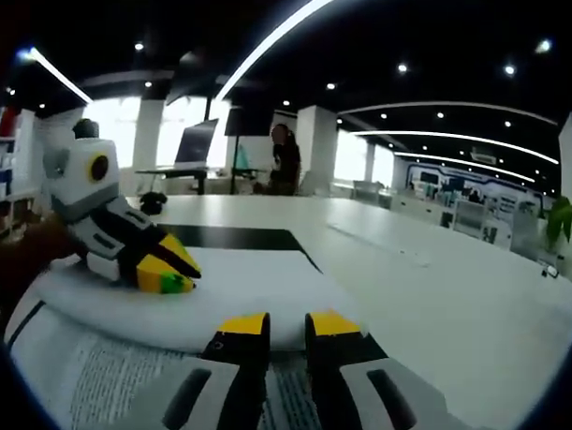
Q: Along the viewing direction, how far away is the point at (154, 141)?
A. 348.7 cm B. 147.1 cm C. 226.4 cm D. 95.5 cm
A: A.
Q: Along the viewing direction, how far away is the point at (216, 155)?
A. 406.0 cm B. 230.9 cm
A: A.
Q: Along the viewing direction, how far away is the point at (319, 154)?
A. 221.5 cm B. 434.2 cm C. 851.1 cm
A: B.
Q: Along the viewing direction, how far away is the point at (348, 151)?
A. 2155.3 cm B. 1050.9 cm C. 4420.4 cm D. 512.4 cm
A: D.
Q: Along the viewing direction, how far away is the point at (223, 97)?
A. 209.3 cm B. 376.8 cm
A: B.
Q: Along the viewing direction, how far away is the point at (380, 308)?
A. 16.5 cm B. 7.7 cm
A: A.
